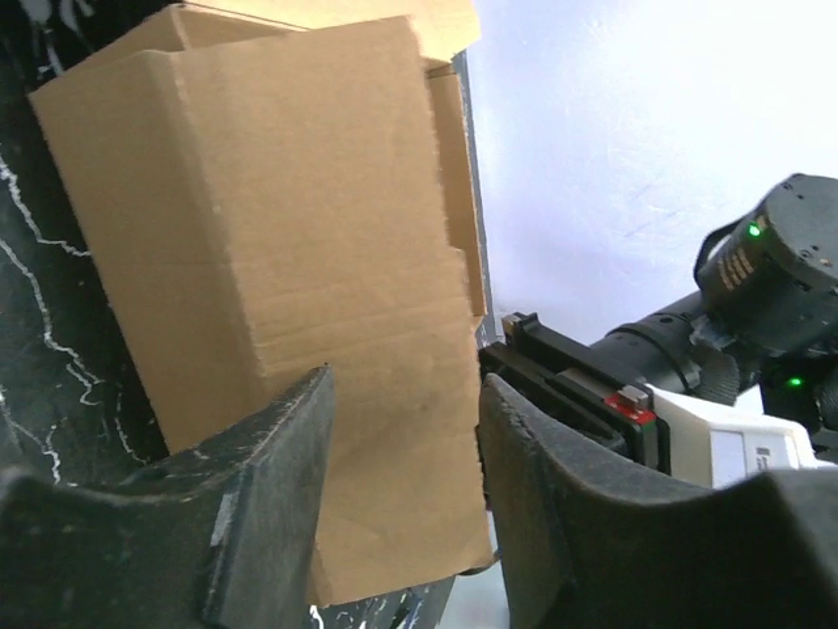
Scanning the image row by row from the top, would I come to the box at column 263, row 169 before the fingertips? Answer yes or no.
yes

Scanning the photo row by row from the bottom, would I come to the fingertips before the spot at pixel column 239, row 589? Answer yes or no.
no

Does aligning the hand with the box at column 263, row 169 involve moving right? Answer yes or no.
no

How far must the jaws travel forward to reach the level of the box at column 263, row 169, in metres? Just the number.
0.032

